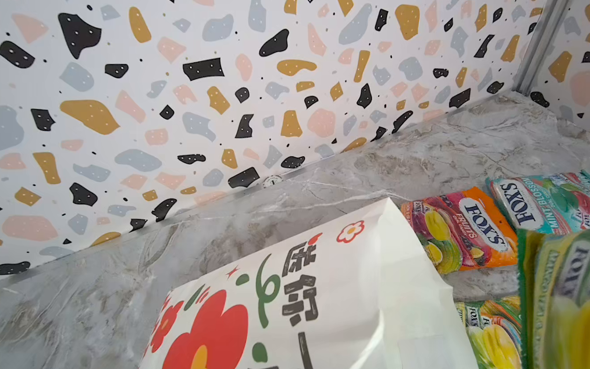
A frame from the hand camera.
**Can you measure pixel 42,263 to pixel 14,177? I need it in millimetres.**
164

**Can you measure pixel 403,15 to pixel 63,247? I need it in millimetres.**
672

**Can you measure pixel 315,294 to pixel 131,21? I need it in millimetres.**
395

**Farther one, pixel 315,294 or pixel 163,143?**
pixel 163,143

